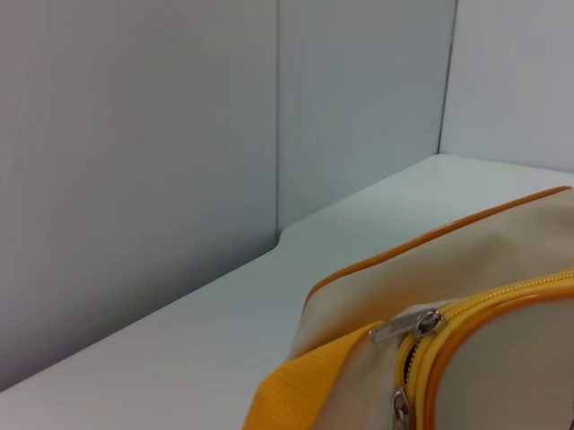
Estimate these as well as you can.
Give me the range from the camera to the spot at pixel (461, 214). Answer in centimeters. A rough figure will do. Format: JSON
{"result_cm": 61}
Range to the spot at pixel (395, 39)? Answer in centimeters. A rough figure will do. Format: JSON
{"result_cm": 67}
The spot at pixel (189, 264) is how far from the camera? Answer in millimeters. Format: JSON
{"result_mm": 456}
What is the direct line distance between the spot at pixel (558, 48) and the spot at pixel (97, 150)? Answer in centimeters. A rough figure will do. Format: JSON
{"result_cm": 64}
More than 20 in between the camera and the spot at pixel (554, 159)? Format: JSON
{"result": true}
